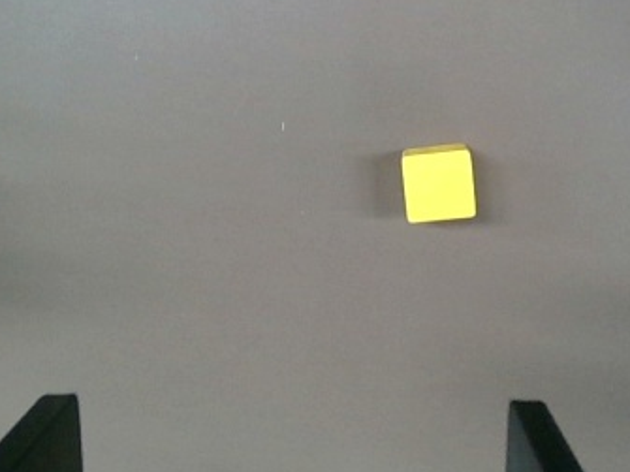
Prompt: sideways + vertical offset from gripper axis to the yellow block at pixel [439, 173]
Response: right by 79 millimeters, up by 3 millimeters

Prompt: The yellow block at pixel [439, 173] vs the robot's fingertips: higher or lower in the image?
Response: higher

